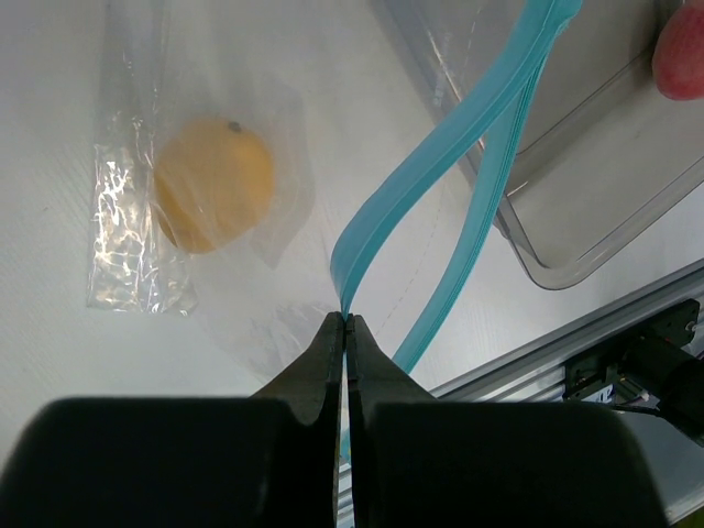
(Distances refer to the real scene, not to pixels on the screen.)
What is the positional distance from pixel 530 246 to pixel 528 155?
110 millimetres

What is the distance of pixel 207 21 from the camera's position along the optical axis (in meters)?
0.257

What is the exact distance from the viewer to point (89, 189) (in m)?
0.273

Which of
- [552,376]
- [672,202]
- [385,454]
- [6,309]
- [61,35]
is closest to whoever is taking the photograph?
[385,454]

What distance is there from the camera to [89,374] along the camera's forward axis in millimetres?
323

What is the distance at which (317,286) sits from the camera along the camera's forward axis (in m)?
0.357

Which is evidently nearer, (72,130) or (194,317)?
(72,130)

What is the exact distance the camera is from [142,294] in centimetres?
31.2

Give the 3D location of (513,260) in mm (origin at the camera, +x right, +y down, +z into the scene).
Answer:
(156, -8, 418)

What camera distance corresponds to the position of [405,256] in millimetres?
375

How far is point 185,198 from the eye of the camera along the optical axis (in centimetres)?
29.4

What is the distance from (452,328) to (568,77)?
0.245 m

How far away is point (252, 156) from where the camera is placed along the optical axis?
298mm

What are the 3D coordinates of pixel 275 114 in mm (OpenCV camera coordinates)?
(-53, -104, 292)

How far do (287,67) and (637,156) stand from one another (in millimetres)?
348

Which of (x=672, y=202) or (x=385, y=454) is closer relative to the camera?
(x=385, y=454)

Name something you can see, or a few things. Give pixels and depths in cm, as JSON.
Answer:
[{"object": "tray", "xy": [594, 166], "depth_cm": 40.2}]

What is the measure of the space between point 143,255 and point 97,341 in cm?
7.7
